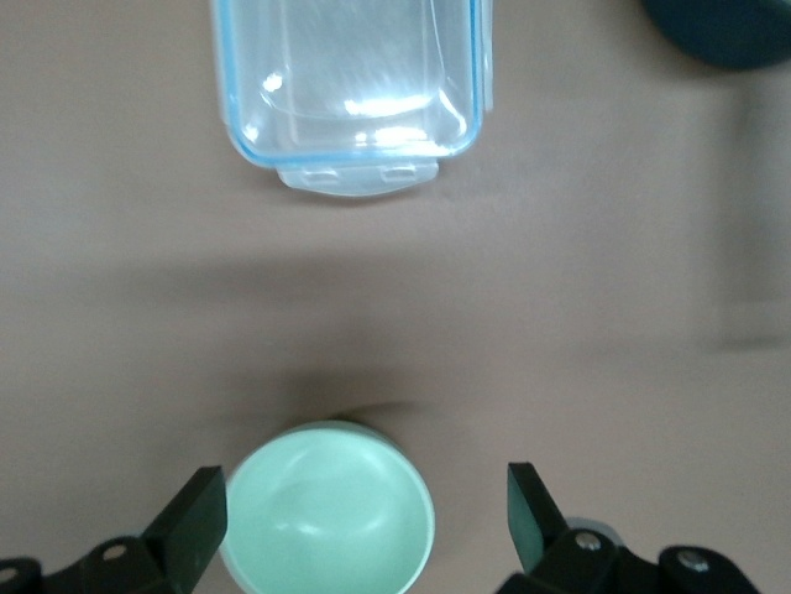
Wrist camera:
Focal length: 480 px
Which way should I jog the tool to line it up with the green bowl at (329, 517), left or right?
left
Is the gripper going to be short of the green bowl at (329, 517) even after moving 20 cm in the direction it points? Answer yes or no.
no
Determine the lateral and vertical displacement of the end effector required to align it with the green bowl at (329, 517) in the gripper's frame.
left 3.6 cm, down 11.3 cm
